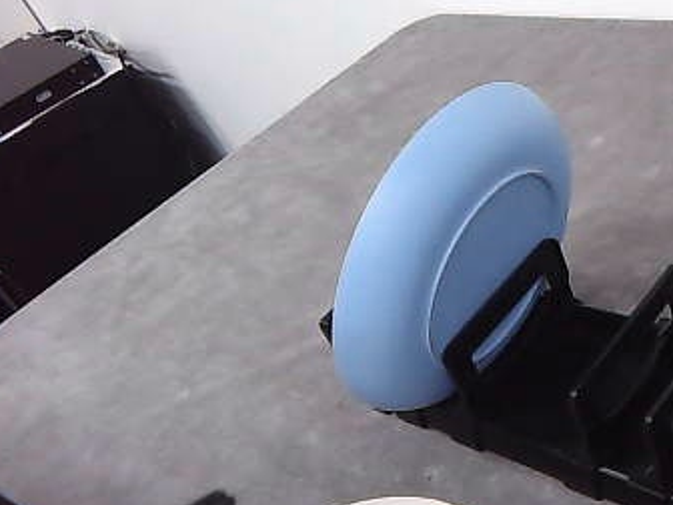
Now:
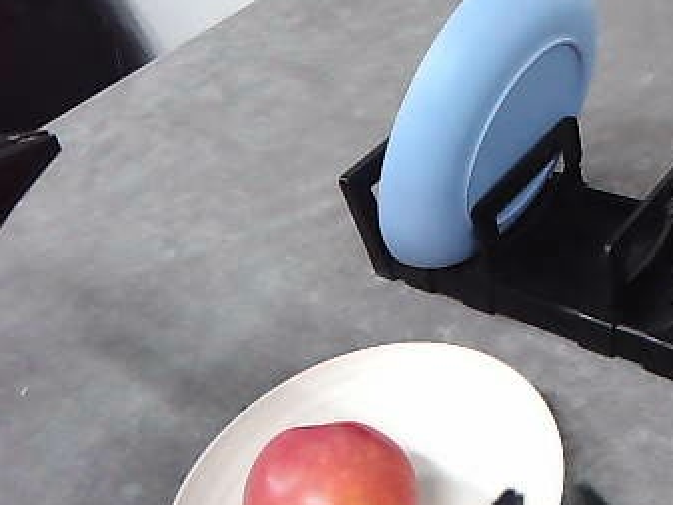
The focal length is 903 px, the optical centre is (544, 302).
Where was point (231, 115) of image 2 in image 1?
[253, 238]
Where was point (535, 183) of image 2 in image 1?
[519, 309]
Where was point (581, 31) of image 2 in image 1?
[546, 157]
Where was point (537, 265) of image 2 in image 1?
[527, 396]
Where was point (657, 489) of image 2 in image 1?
out of view
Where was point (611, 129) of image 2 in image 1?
[613, 231]
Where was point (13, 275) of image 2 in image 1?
[42, 422]
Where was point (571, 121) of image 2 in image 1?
[551, 243]
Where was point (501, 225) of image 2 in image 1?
[481, 360]
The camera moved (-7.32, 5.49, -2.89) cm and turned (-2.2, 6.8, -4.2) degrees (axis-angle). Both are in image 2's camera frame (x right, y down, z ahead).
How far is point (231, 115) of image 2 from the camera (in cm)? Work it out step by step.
Same point in image 1: (253, 238)
Lens distortion: small
With the camera's turn undone = (253, 238) rotated by (2.2, -6.8, 4.2) degrees = (135, 173)
Parallax in x = 135 - 231 = -96 px
Pixels from centre = 135 - 544 = -409 px
Depth = (focal length * move right - pixels from centre * move ahead) / parallax = (903 * (-7.32) - (-409) * (-2.89)) / (-96) = (-6609.96 - 1182.01) / (-96) = -7791.97 / (-96) = 81.2 cm
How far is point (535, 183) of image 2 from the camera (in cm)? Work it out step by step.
Same point in image 1: (519, 309)
Lens distortion: small
With the camera's turn undone = (519, 309) rotated by (2.2, -6.8, 4.2) degrees = (412, 268)
Parallax in x = 412 - 535 = -123 px
Pixels from centre = 412 - 544 = -132 px
Depth = (focal length * move right - pixels from centre * move ahead) / parallax = (903 * (-7.32) - (-132) * (-2.89)) / (-123) = (-6609.96 - 381.48) / (-123) = -6991.44 / (-123) = 56.8 cm
